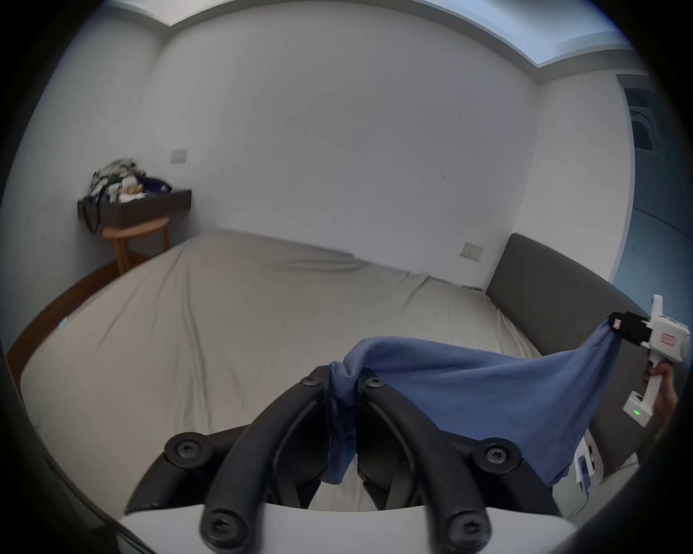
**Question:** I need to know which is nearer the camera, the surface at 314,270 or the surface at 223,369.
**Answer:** surface at 223,369

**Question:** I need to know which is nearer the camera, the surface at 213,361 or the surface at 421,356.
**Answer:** surface at 421,356

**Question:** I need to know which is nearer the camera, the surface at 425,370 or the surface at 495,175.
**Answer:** surface at 425,370

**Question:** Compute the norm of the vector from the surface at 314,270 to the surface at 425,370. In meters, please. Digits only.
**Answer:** 0.888

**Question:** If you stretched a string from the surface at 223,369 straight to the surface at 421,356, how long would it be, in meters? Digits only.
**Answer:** 0.473

